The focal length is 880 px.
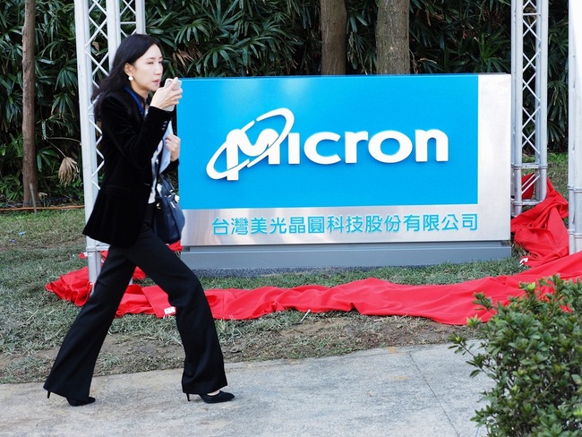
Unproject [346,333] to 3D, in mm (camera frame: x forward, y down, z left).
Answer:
(5477, 718, -349)

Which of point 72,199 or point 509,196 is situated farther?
point 72,199

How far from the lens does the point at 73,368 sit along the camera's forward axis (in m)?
4.27

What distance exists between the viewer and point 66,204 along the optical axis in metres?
12.9

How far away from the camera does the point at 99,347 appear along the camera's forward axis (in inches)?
170

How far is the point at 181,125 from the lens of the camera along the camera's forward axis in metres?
7.20

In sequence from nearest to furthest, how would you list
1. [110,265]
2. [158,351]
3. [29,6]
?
[110,265]
[158,351]
[29,6]

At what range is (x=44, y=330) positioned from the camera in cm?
586

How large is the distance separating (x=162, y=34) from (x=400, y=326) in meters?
8.16

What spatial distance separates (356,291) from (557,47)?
9.09 m

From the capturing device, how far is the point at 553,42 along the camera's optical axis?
45.1 ft

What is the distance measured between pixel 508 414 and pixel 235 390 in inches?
83.9

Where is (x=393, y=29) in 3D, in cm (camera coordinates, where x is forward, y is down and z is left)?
(983, -212, -115)

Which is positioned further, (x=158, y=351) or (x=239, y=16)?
(x=239, y=16)

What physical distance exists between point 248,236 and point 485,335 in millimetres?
4688

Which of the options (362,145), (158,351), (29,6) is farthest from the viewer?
(29,6)

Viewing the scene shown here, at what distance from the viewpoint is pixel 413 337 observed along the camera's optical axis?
5367 millimetres

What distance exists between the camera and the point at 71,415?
423 centimetres

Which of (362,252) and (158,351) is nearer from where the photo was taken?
(158,351)

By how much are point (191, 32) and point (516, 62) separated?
559 cm

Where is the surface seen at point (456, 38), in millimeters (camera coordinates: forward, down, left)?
(13867, -2849, -2609)

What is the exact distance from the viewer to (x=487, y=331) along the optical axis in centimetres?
273

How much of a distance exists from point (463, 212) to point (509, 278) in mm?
1285
